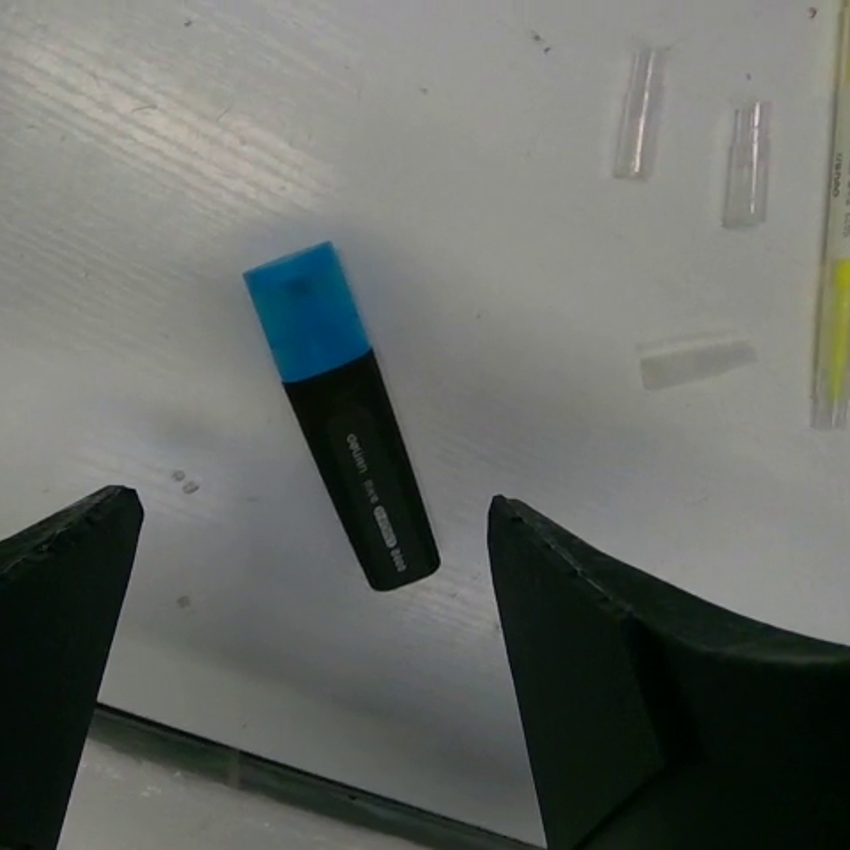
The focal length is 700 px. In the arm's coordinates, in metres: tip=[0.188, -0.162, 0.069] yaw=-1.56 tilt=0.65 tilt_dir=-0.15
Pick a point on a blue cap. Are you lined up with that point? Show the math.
Blue cap: at (310, 316)
Spot straight below the gripper: (292, 436)
Gap right in the image ≈ 0.004 m
Gap up in the image ≈ 0.037 m
Image right, in the arm's axes = (cos(yaw), sin(yaw)) = (cos(-1.56), sin(-1.56)) = (0.011, -1.000)
Image up, in the arm's axes = (-sin(yaw), cos(yaw)) = (1.000, 0.011)
Move = gap right · image right + gap up · image up = 0.004 · (0.011, -1.000) + 0.037 · (1.000, 0.011) = (0.037, -0.004) m
Target = tip + move = (0.188, -0.162) + (0.037, -0.004) = (0.225, -0.166) m
Distance to move = √(0.037² + (-0.004)²) = 0.037 m
Lined up (within 0.02 m)? 0.037 ≥ 0.02, so no
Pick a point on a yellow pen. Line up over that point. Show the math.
Yellow pen: at (842, 213)
Spot straight below the gripper: (292, 436)
Gap right in the image ≈ 0.164 m
Gap up in the image ≈ 0.066 m
Image right, in the arm's axes = (cos(yaw), sin(yaw)) = (cos(-1.56), sin(-1.56)) = (0.011, -1.000)
Image up, in the arm's axes = (-sin(yaw), cos(yaw)) = (1.000, 0.011)
Move = gap right · image right + gap up · image up = 0.164 · (0.011, -1.000) + 0.066 · (1.000, 0.011) = (0.068, -0.163) m
Target = tip + move = (0.188, -0.162) + (0.068, -0.163) = (0.256, -0.325) m
Distance to move = √(0.068² + (-0.163)²) = 0.177 m
Already lined up (within 0.02 m)? 0.177 ≥ 0.02, so no
